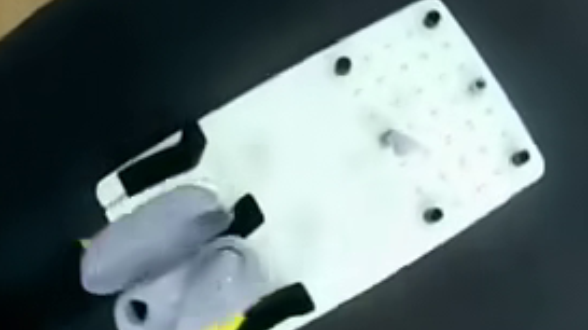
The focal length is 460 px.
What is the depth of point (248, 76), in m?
0.32
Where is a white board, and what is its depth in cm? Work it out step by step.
Pixel: (350, 158)
Opposite edges: (264, 84), (383, 282)
Span in the image = √((383 - 264)² + (282 - 84)²) = 231 px
Actual span ≈ 16.1 cm
Distance = focal length · actual span / span in the image = 460 · 16.1 / 231 = 32.1 cm
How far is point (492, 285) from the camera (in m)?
0.31
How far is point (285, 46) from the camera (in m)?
0.33
